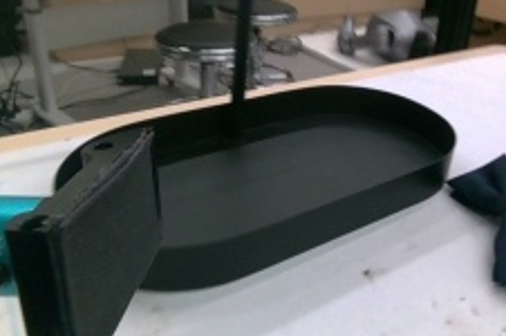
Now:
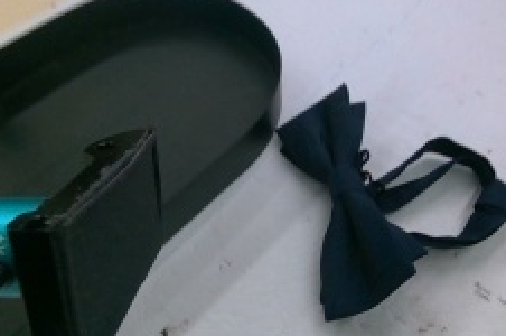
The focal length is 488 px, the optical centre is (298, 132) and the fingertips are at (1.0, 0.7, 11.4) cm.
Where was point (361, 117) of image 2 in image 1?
out of view
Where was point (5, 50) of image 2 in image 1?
[266, 98]
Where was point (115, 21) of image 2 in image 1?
[325, 107]
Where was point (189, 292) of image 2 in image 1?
[384, 255]
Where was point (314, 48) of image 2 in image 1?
[472, 147]
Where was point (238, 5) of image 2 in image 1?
[421, 105]
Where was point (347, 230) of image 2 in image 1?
out of view
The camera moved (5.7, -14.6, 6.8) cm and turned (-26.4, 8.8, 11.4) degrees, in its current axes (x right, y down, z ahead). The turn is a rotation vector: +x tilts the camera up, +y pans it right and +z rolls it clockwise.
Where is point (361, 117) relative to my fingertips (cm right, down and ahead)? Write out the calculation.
Same point in image 1: out of view, so can't triangulate
Depth by eye: about 26.4 cm
Right of the camera = (x - centre x) * depth / focal length = (361 - 298) * 26.4 / 488 = 3.4 cm
Down from the camera = (y - centre y) * depth / focal length = (117 - 132) * 26.4 / 488 = -0.8 cm
From the fingertips = (right, down, depth) - fingertips = (3.4, -0.8, 26.4) - (1.0, 0.7, 11.4) = (2.4, -1.5, 15.0) cm
Between the fingers? no
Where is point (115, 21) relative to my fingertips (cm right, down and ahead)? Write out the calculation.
Same point in image 1: (325, 107)
Lens distortion: small
With the camera's turn undone = (325, 107) rotated by (26.4, -8.8, -11.4) degrees = (216, -139)
Parallax in y = -139 - 21 = -160 px
Pixels from centre = -139 - 132 = -271 px
Depth = (focal length * move down - pixels from centre * move ahead) / parallax = (488 * (-14.6) - (-271) * 6.8) / (-160) = (-7124.8 - (-1842.8)) / (-160) = -5282 / (-160) = 33.0 cm
Right of the camera = (x - centre x) * depth / focal length = (115 - 298) * 33.0 / 488 = -12.4 cm
Down from the camera = (y - centre y) * depth / focal length = (21 - 132) * 33.0 / 488 = -7.5 cm
From the fingertips = (right, down, depth) - fingertips = (-12.4, -7.5, 33.0) - (1.0, 0.7, 11.4) = (-13.4, -8.2, 21.6) cm
Between the fingers? no
